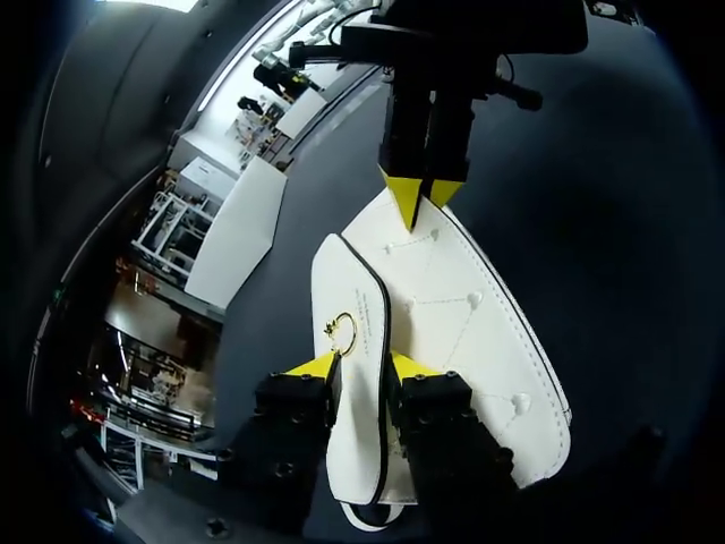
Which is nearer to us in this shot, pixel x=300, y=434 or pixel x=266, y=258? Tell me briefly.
Between pixel x=300, y=434 and pixel x=266, y=258, the one that comes first in depth is pixel x=300, y=434.
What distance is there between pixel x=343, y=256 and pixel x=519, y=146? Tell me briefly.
Straight-line distance, pixel x=343, y=256 to pixel x=519, y=146: 19.7 cm.
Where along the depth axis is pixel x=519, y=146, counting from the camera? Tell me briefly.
The z-distance from the camera to pixel x=519, y=146 is 17.1 cm.
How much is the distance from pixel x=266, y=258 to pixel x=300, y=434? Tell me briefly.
Measured point to point, pixel x=266, y=258 and pixel x=300, y=434 are 50.9 cm apart.
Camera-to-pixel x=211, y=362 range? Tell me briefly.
The distance from the camera to pixel x=211, y=362 is 336.3 cm.
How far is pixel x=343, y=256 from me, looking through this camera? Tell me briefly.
Pixel x=343, y=256 appears at a camera distance of 17.7 cm.
